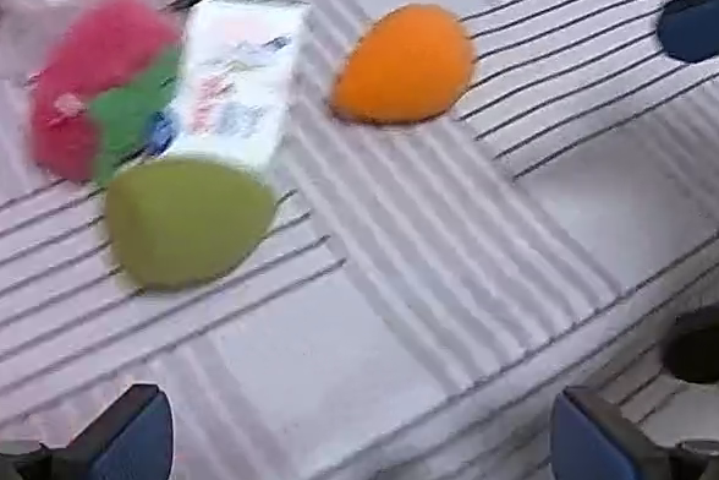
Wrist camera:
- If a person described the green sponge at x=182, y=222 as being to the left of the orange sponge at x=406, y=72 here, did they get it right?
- yes
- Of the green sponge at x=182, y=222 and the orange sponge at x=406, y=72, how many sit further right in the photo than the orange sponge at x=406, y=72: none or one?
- none
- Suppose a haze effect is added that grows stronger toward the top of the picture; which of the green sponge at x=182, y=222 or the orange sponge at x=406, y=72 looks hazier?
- the orange sponge
